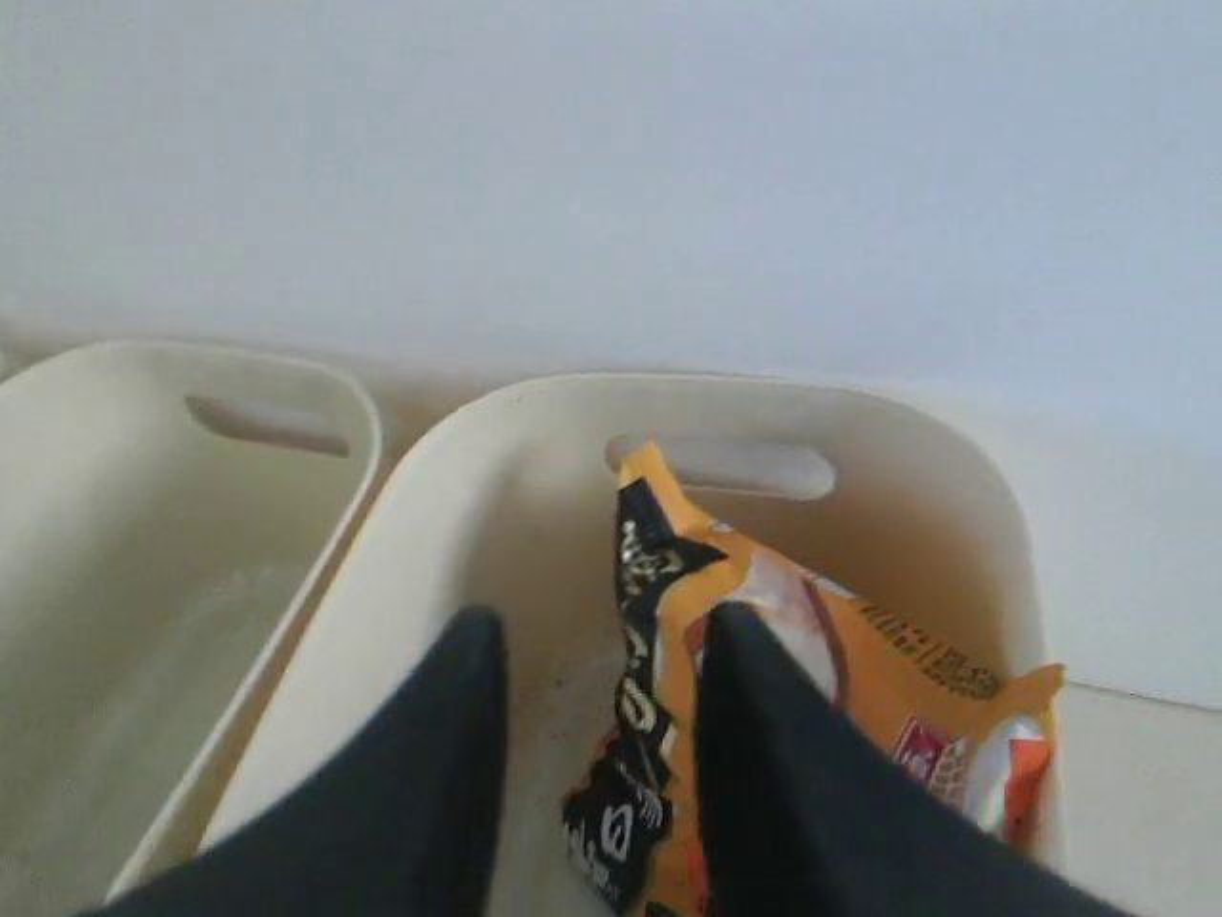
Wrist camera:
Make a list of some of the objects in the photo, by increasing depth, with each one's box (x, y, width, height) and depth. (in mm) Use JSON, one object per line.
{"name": "orange snack bag", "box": [563, 445, 499, 472], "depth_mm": 202}
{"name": "beige plastic bin", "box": [208, 376, 836, 541], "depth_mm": 330}
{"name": "beige plastic bin", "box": [0, 344, 384, 573], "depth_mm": 420}

